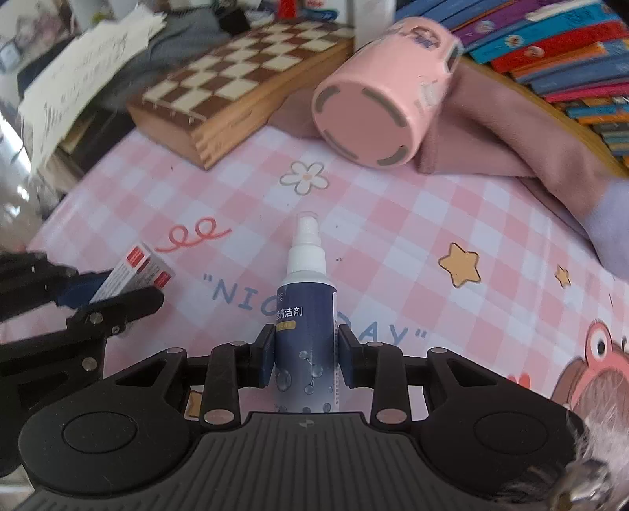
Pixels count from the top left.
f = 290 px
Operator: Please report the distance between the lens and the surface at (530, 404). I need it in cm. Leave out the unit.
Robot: 4.8
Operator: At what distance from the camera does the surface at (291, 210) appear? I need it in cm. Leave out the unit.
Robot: 22.4
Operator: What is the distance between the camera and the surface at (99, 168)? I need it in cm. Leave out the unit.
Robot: 27.5
